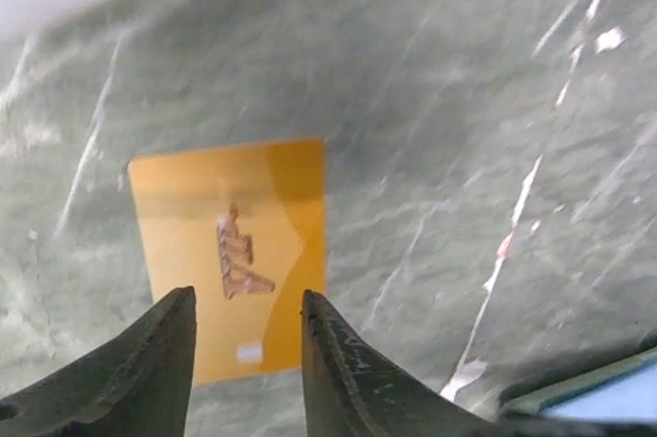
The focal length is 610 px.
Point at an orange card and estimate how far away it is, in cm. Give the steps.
Location: (230, 200)
Endpoints: (148, 273), (324, 251)
Apparent span = sqrt((324 - 148)^2 + (273 - 251)^2) = 177 px
Actual span ≈ 5.4 cm
Depth = focal length * actual span / apparent span = 610 * 5.4 / 177 = 18.6 cm
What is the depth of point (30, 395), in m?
0.08
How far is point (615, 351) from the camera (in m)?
0.24
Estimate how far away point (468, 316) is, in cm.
21.6
